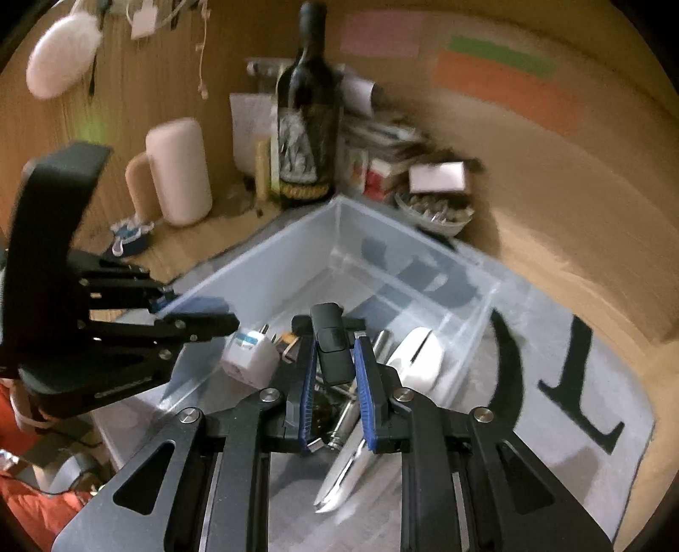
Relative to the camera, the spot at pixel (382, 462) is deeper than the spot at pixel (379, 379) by 6.4 centimeters.
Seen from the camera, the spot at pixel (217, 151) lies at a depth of 36.7 centimeters.
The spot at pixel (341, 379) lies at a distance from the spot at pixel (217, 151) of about 41.1 centimeters.
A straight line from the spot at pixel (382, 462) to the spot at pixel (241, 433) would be 13.9 centimeters long.
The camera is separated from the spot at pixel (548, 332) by 22.9 centimeters.
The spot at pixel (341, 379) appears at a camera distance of 11.9 centimeters.
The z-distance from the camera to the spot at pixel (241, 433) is 5.9 centimeters.
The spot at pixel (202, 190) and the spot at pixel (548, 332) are 49.3 centimeters apart.
